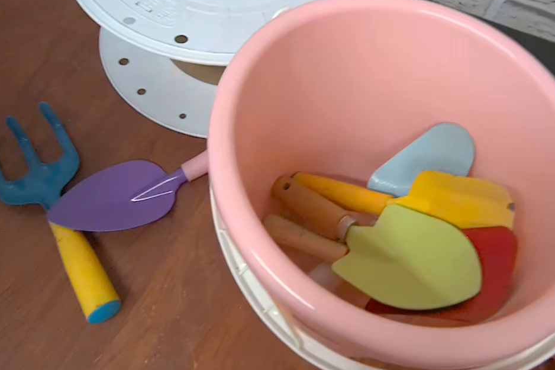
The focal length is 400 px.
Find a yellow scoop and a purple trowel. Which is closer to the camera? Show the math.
Yellow scoop: at (464, 201), depth ≈ 27.0 cm
Purple trowel: at (125, 196), depth ≈ 36.9 cm
Comparison: 27.0 < 36.9
Answer: yellow scoop
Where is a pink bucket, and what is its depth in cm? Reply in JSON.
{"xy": [358, 70], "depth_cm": 30.1}
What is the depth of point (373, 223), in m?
0.324
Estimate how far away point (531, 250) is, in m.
0.235
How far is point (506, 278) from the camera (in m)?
0.224
